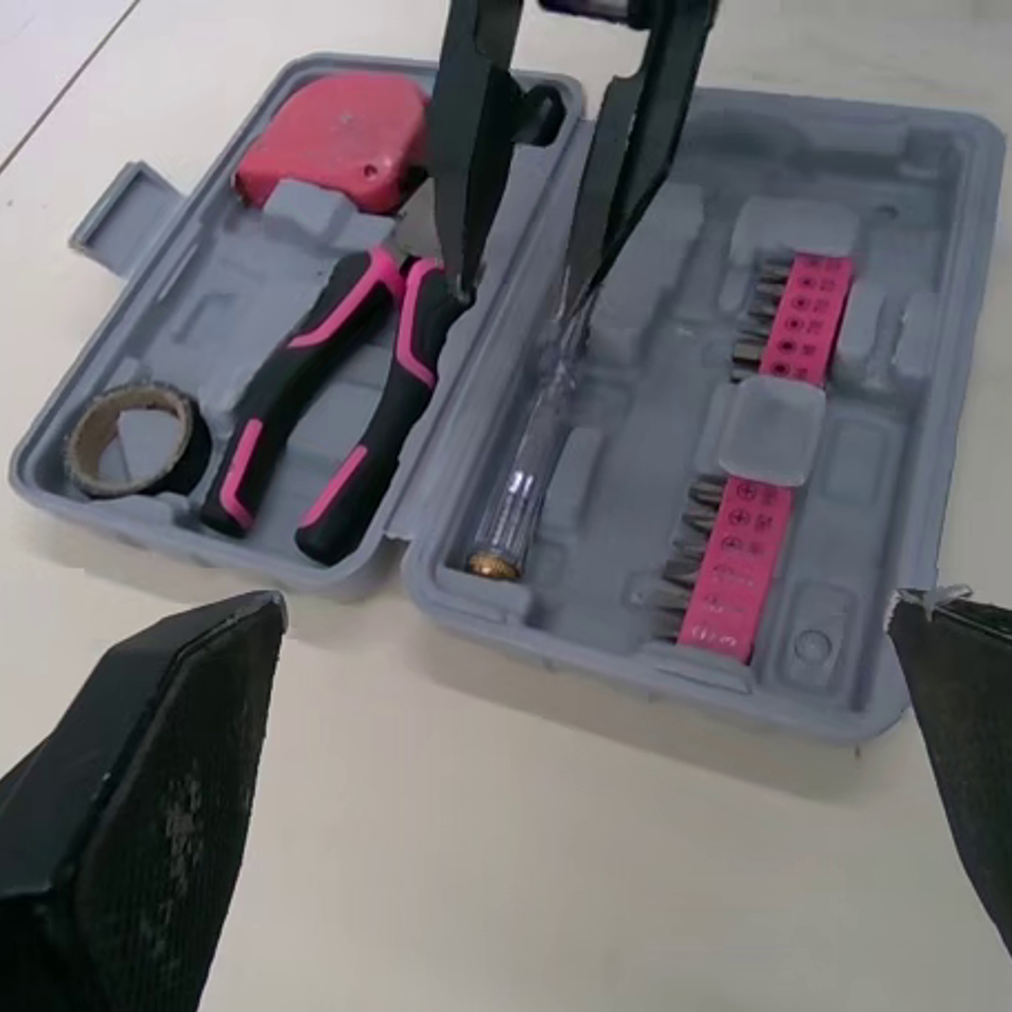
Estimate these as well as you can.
Planning a pinch grasp on the tape roll at 98,427: how wide is it?

0.042 m

